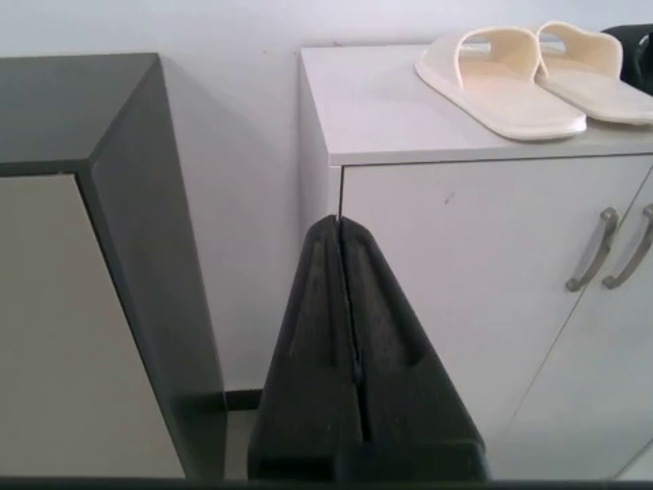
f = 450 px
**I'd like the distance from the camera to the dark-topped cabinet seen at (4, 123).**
Approximately 23.9 cm.

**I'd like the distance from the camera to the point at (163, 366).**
Approximately 32.2 cm.

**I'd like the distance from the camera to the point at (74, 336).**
Approximately 27.1 cm.

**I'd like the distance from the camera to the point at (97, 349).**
Approximately 27.9 cm.

